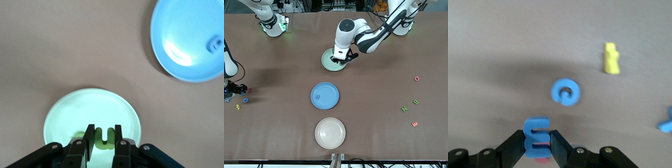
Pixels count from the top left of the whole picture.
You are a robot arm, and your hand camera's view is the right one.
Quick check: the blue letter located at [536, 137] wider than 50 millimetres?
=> No.
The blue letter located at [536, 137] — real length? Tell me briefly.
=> About 38 millimetres.
